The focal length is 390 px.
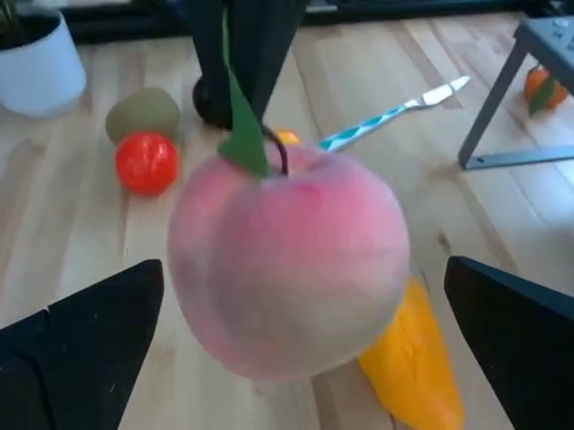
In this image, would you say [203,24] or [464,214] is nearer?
[203,24]

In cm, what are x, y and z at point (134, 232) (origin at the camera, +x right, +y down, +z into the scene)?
(-12.7, 1.4, 32.2)

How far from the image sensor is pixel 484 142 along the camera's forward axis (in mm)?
393

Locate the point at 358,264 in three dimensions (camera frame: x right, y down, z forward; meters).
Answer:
(0.017, 0.012, 0.095)

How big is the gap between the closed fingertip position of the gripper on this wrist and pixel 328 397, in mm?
169

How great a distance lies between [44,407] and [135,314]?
30mm

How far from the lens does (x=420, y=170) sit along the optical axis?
1.211 ft

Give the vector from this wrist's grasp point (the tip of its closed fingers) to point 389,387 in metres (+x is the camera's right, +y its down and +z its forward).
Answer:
(0.048, 0.078, 0.108)

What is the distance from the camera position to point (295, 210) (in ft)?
0.311

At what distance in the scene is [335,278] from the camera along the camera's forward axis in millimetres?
93

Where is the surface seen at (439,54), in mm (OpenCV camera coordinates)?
(193, -204, 495)

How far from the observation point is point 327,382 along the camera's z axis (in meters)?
0.251

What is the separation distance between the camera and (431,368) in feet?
0.703

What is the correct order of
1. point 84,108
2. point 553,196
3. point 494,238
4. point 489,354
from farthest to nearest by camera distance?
point 84,108 > point 553,196 > point 494,238 > point 489,354

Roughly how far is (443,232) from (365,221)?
0.254 metres

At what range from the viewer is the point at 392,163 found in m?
0.374

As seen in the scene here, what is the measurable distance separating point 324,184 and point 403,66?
43.7 cm

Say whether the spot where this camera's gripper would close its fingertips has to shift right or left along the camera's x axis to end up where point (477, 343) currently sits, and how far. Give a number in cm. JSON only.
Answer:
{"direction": "right", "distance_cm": 3.8}

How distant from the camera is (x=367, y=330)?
0.333 ft

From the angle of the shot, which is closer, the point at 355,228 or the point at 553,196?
the point at 355,228

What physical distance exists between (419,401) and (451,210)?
0.181 metres

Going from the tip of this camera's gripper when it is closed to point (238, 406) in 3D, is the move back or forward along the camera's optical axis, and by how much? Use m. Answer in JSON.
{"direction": "forward", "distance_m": 0.133}

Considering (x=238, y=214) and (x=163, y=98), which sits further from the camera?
(x=163, y=98)

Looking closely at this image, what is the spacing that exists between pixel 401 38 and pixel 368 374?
0.448 meters

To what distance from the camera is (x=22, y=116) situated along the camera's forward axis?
0.412 m

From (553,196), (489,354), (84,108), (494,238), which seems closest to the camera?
(489,354)

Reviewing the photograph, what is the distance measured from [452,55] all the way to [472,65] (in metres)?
0.029
